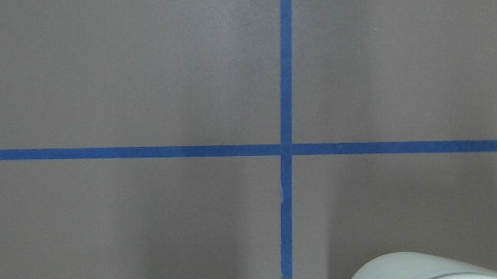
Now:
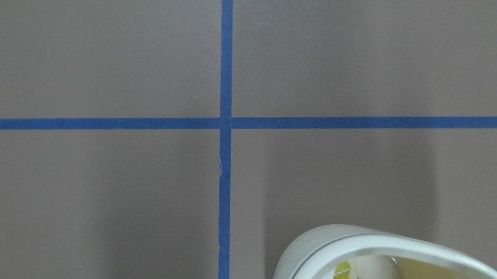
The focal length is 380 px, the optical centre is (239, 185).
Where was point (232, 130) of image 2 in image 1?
[294, 157]
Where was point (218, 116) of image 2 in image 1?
[278, 142]
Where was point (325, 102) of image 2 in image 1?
[388, 126]
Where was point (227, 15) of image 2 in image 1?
[287, 42]
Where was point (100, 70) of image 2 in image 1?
[161, 99]
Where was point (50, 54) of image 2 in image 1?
[112, 84]
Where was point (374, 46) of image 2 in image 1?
[437, 69]
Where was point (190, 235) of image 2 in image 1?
[253, 262]
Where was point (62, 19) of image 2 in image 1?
[123, 50]
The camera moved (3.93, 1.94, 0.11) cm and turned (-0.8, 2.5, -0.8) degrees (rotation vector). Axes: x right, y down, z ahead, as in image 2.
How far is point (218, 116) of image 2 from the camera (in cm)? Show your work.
Same point in image 1: (278, 142)
Lens distortion: small
With the camera's turn undone = (278, 142) rotated by (0.8, -2.5, 0.8) degrees = (262, 137)
Parallax in x = 262 - 218 = 44 px
Pixels from centre = 262 - 239 = 23 px
Depth = (focal length * move right - pixels from centre * move ahead) / parallax = (380 * 3.93 - 23 * 0.11) / 44 = (1493.4 - 2.53) / 44 = 1490.87 / 44 = 33.9 cm
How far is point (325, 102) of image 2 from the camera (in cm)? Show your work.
Same point in image 1: (388, 126)
Lens distortion: small
With the camera's turn undone = (388, 126) rotated by (0.8, -2.5, 0.8) degrees = (370, 123)
Parallax in x = 370 - 325 = 45 px
Pixels from centre = 370 - 239 = 131 px
Depth = (focal length * move right - pixels from centre * move ahead) / parallax = (380 * 3.93 - 131 * 0.11) / 45 = (1493.4 - 14.41) / 45 = 1478.99 / 45 = 32.9 cm
